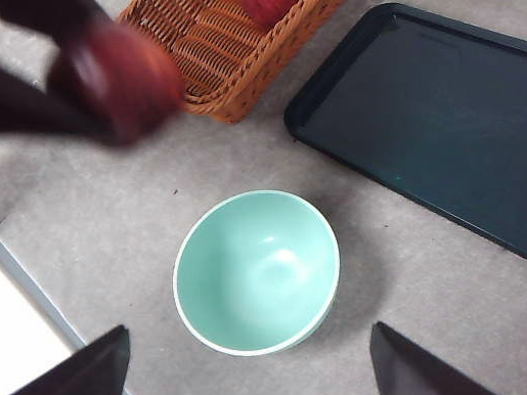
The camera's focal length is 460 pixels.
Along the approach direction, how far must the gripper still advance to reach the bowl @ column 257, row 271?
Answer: 22.9 cm.
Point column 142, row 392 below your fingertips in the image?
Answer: Yes.
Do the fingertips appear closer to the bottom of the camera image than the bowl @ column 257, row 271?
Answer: Yes.
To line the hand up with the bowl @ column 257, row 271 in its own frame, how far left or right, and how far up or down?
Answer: Right: 0.6 cm / down: 9.5 cm.
